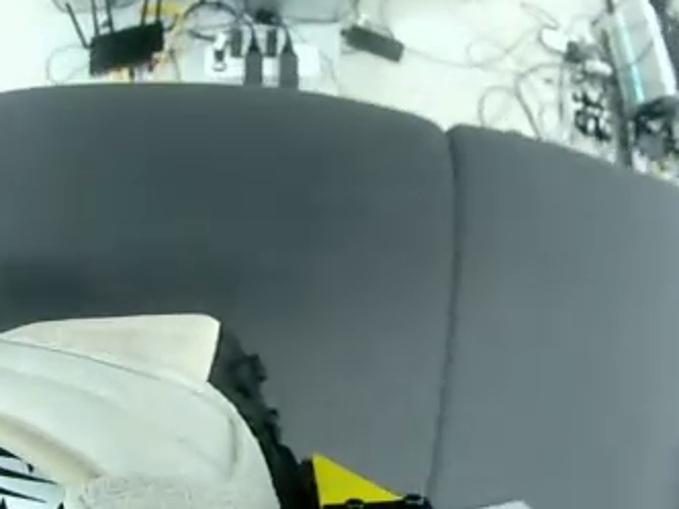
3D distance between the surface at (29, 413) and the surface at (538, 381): 406 millimeters
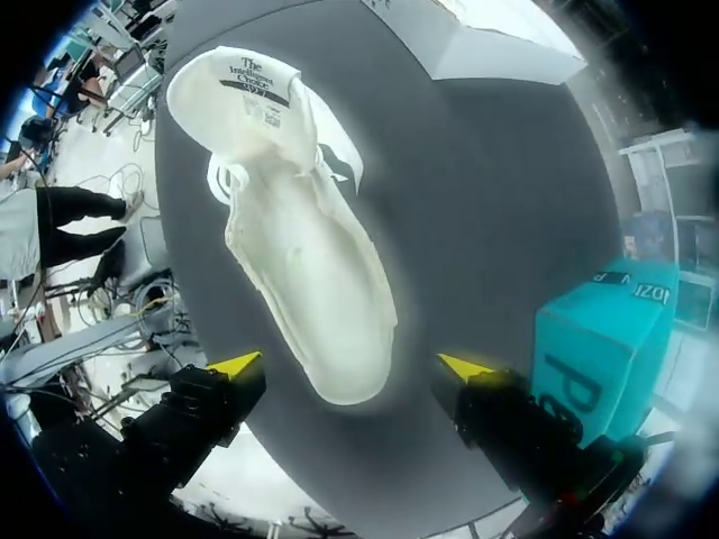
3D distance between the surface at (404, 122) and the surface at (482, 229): 139 millimeters
